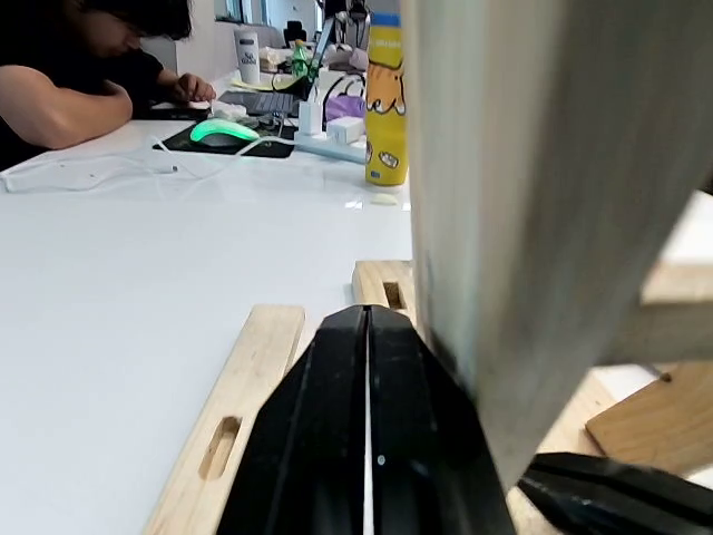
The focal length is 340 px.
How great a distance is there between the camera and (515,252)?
52mm

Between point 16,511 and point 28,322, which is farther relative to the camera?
point 28,322

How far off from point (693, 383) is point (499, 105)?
0.169 meters

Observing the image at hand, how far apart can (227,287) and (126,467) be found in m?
0.156

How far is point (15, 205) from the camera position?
1.257ft

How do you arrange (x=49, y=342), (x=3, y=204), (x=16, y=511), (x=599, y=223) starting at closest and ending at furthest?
(x=599, y=223), (x=16, y=511), (x=49, y=342), (x=3, y=204)

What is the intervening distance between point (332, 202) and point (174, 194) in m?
0.207

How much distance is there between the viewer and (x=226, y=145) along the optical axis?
630mm

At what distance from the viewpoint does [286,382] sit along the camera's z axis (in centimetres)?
6.9

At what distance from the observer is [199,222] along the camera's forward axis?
1.270 ft

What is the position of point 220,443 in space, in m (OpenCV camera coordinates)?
(-0.073, 0.077, 0.172)

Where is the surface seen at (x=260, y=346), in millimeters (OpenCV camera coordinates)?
(-67, 35, 217)

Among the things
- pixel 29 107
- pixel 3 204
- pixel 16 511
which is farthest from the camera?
pixel 29 107

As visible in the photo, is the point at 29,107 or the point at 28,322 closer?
the point at 28,322

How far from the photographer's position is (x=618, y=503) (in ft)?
0.353

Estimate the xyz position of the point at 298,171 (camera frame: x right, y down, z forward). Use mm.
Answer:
(-108, -199, 559)

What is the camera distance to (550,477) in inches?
4.78

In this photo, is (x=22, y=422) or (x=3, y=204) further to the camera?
(x=3, y=204)

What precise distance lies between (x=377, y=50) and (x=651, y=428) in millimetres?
482

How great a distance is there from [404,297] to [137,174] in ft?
1.536

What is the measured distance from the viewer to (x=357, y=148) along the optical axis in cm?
60.0

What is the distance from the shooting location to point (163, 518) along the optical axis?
0.141 metres

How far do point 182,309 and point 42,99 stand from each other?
1.775 feet
